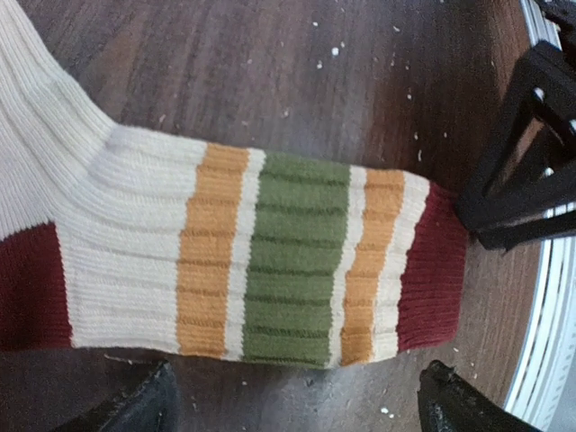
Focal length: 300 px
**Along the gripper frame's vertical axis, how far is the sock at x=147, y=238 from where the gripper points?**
4.5 centimeters up

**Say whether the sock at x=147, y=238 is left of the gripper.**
Yes

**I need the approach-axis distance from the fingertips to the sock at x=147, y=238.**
1.7 centimeters

